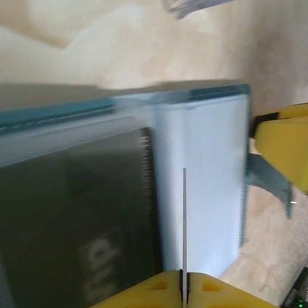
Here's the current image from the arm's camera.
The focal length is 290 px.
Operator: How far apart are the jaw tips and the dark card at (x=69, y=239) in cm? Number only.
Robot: 3.9
